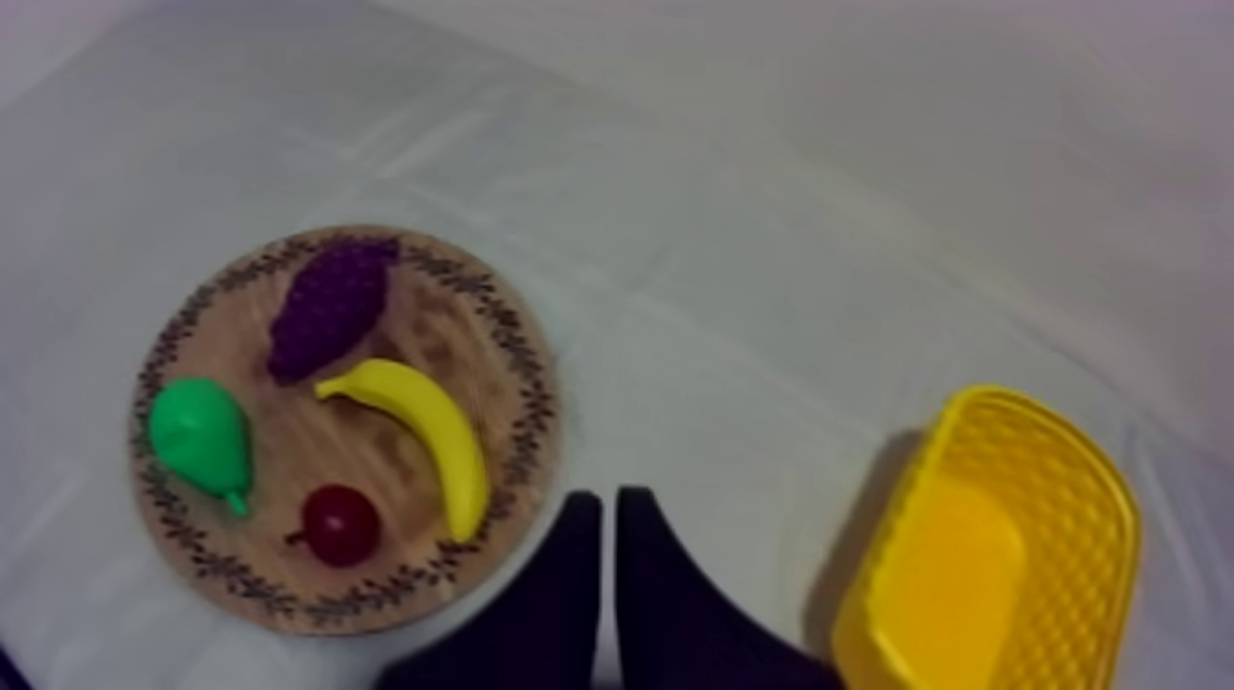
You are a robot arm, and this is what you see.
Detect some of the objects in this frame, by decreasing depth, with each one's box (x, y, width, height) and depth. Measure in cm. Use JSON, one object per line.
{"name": "round wooden plate", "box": [130, 226, 428, 409], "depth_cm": 49.8}
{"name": "yellow plastic basket", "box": [832, 385, 308, 305], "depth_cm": 46.6}
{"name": "purple toy grapes", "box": [266, 239, 132, 146], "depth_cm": 44.7}
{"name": "yellow toy banana", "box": [314, 358, 174, 185], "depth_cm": 43.0}
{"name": "red toy cherry", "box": [285, 484, 95, 83], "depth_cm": 37.4}
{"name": "green toy pear", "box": [147, 378, 105, 138], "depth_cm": 36.9}

